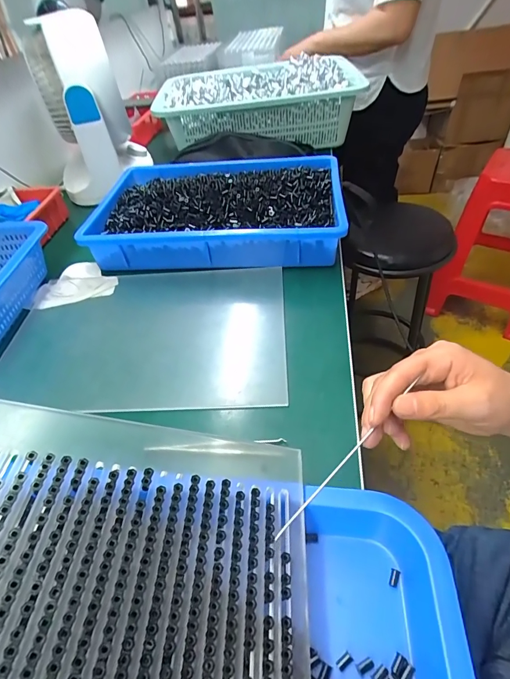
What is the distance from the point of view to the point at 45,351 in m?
0.437

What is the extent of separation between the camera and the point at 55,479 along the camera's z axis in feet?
0.764

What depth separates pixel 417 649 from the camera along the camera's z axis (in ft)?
0.749

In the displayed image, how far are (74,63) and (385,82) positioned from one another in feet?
2.996

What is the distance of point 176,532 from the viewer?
0.230 meters

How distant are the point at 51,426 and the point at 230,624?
0.166 m

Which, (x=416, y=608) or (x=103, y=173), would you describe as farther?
(x=103, y=173)

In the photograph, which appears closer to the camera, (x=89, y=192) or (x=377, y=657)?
(x=377, y=657)

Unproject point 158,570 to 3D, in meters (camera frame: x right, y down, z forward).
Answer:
(-0.055, 0.132, 0.214)

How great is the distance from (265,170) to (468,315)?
1.250 m

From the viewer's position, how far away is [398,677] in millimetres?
221

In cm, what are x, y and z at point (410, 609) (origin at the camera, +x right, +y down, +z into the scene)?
(10.1, 17.5, 24.2)

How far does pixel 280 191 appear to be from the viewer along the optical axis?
0.555 metres

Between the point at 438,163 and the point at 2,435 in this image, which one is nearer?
the point at 2,435

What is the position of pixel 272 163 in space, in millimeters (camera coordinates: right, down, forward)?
(29, -298, 632)

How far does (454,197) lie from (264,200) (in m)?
1.852

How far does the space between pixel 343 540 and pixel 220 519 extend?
0.101 metres

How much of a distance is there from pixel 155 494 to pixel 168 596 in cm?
5.7

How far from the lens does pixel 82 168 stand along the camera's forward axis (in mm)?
697

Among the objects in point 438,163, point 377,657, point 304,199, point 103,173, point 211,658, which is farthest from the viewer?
point 438,163

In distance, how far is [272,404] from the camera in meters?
0.365

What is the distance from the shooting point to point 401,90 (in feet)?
3.912

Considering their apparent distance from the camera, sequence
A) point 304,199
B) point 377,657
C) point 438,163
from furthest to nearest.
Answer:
point 438,163
point 304,199
point 377,657
